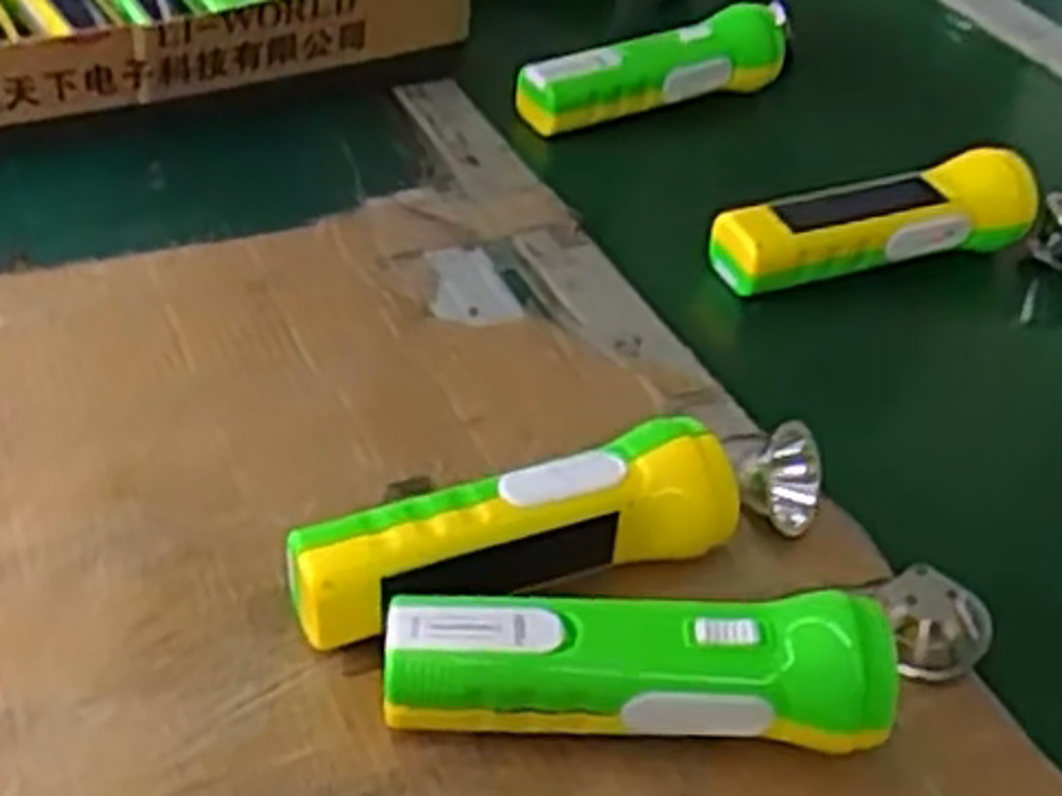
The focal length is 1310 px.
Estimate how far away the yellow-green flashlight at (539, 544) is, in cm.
48.0
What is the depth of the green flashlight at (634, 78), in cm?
79.9
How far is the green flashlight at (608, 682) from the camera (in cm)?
44.1
